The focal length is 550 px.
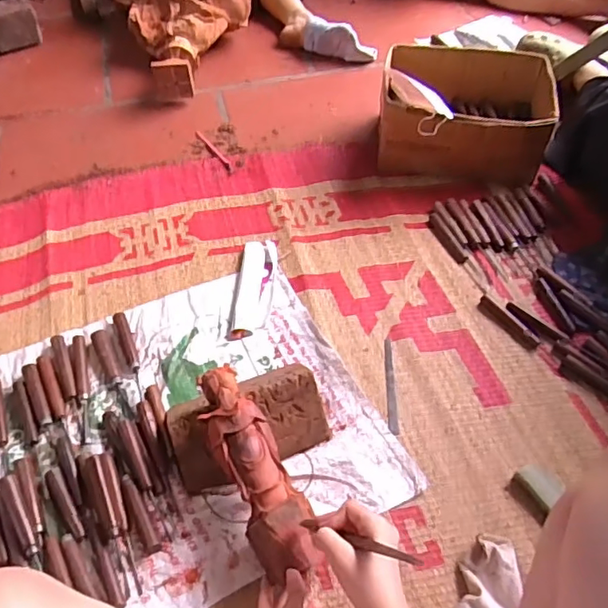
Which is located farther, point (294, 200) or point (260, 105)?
point (260, 105)

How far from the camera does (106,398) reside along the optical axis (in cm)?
82.0

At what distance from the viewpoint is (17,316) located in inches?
36.47

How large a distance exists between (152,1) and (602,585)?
1525mm

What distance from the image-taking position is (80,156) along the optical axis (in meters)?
1.20

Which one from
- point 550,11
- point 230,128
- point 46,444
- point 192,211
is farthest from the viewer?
point 550,11

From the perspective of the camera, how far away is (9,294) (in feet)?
3.13

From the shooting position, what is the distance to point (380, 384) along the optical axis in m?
0.84

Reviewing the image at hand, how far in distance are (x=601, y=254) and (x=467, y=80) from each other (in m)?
0.46

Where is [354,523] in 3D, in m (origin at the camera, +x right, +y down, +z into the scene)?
(0.050, 0.218, 0.546)

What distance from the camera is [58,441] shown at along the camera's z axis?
77.5 centimetres

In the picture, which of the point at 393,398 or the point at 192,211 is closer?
the point at 393,398

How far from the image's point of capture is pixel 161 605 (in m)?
0.65

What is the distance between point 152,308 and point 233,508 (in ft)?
1.21

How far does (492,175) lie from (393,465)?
24.35 inches

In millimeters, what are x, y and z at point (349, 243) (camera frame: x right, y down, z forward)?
(85, -111, 1017)

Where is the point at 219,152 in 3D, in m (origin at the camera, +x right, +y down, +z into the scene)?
(-0.184, -0.329, 1.194)

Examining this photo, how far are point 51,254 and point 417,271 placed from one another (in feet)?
2.17

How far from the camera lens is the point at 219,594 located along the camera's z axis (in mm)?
660

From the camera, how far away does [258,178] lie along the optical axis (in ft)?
3.75

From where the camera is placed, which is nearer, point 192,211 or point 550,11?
point 192,211

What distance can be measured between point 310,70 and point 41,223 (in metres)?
0.75

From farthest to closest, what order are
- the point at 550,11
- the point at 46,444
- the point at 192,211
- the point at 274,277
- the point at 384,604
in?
the point at 550,11 → the point at 192,211 → the point at 274,277 → the point at 46,444 → the point at 384,604
